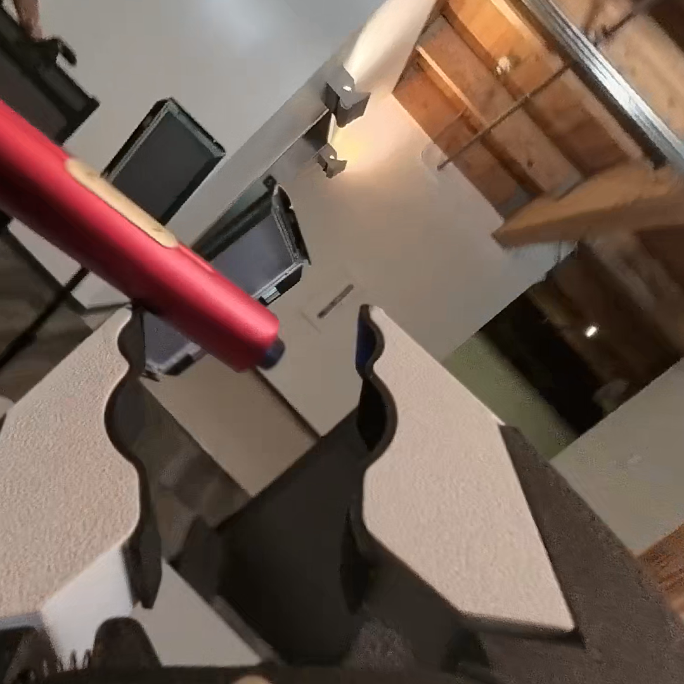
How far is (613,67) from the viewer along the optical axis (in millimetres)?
3062

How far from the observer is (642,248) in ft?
16.277

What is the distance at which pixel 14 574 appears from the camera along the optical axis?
58 mm

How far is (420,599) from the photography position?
2.65 inches

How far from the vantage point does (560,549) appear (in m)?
0.075

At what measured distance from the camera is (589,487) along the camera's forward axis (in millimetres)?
4700

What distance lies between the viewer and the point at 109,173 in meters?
1.141

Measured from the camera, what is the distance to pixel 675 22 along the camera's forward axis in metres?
3.043

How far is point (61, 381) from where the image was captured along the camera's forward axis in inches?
3.58
